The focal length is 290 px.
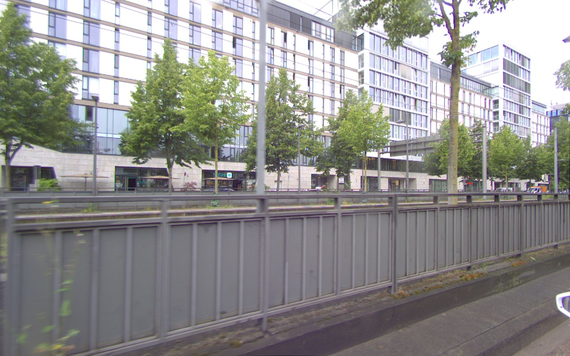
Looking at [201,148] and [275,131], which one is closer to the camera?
[201,148]

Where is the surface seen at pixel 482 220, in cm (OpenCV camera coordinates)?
(257, 51, 385)

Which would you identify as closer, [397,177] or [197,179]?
[197,179]

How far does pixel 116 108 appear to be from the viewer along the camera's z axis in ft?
111

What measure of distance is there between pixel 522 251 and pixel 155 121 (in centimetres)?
2272

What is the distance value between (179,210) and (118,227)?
2.48m

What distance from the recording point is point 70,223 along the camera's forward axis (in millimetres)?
9111

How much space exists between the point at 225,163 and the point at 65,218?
31.3 meters

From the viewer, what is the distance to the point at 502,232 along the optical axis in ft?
13.6

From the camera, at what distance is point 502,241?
420 centimetres

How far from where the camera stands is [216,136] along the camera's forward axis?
14483mm

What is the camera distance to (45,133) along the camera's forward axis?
1903 centimetres

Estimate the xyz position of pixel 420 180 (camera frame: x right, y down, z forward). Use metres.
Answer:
(28.79, 0.15, 63.09)

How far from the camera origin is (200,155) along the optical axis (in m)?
25.5

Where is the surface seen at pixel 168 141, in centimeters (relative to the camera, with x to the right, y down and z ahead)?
(-981, -311, 2409)

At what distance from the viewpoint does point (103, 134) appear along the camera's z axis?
32.9m

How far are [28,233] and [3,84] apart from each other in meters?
16.5

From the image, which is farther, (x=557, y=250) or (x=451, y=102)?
(x=557, y=250)

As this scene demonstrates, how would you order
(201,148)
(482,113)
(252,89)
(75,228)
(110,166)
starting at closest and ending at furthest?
(252,89) → (75,228) → (201,148) → (110,166) → (482,113)

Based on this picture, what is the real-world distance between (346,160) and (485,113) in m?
65.8

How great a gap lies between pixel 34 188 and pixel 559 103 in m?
20.1

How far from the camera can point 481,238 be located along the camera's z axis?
12.6 feet

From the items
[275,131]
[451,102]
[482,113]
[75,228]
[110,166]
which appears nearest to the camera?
[451,102]
